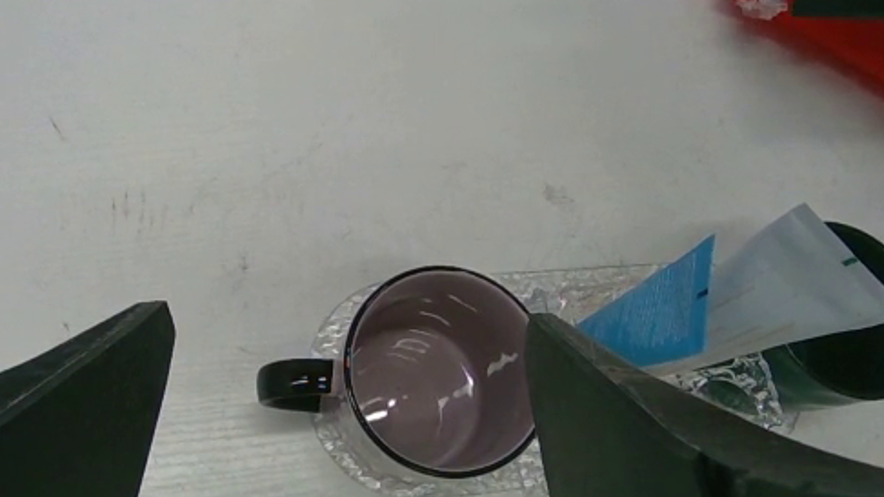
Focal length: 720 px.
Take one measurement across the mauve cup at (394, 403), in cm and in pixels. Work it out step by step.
Physical size ≈ 7.8 cm
Endpoints: (389, 281), (398, 472)
Apparent size = √((398 - 389)² + (472 - 281)²) = 191 px
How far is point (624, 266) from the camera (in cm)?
42.7
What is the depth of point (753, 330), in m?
0.286
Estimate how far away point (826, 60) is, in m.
0.515
